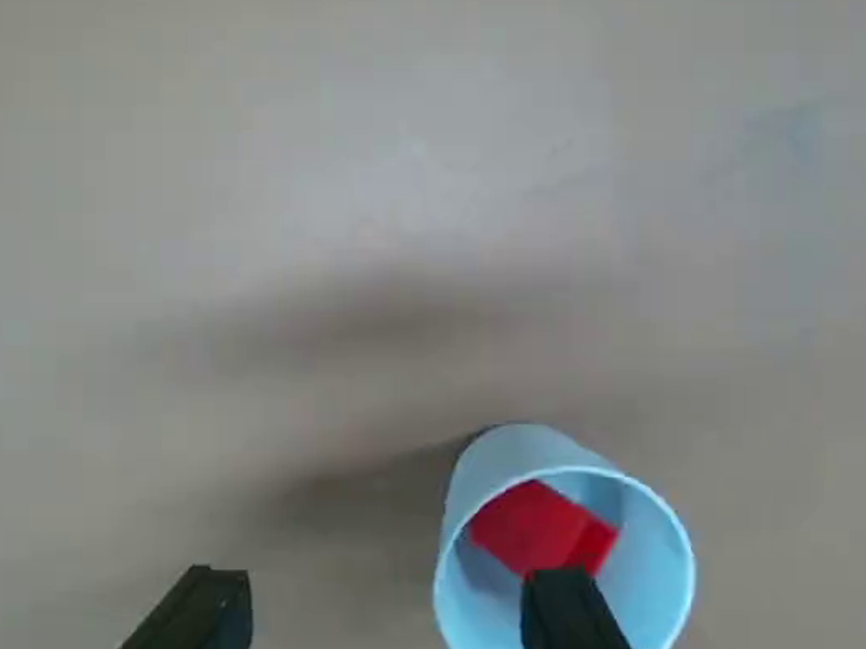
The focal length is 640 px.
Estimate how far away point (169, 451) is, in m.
0.255
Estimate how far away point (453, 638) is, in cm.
18.9
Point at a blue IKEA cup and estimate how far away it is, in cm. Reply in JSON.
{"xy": [650, 578], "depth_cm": 20.6}
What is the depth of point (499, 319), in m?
0.252
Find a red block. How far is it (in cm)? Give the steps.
Location: (541, 527)
Edges: (516, 574), (565, 497)
Span in the image = √((565 - 516)² + (574 - 497)²) = 91 px
Real span ≈ 3.0 cm
Distance = focal length × real span / span in the image = 640 × 3.0 / 91 = 21.1 cm
